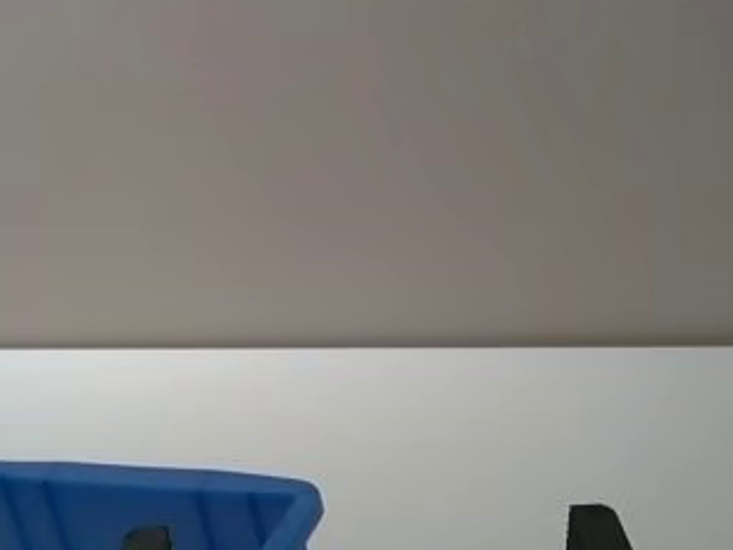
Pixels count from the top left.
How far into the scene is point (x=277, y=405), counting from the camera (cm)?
56.4 centimeters
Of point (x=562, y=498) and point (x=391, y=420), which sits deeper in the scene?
Point (x=391, y=420)
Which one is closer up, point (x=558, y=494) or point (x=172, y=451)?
Point (x=558, y=494)
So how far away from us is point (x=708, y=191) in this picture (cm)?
53.1 centimeters
